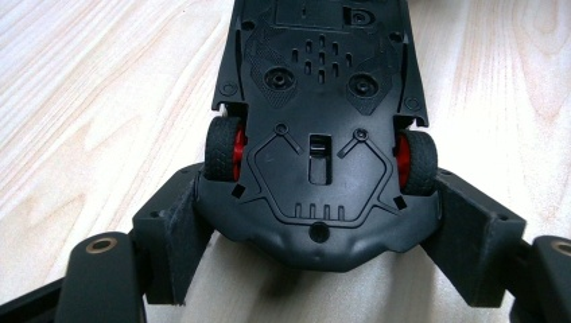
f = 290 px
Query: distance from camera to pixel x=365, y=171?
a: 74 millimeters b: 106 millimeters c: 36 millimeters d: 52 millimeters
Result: a
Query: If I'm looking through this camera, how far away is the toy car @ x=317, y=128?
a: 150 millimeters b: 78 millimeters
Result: b
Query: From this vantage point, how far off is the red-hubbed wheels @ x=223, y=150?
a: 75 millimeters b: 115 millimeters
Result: a
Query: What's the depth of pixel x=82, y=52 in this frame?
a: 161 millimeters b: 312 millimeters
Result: a
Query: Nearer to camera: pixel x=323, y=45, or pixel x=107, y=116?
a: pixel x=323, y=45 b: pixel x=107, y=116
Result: a
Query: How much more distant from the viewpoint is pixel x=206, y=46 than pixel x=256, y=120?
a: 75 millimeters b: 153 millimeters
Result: a
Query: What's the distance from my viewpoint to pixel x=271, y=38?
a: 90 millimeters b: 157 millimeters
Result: a
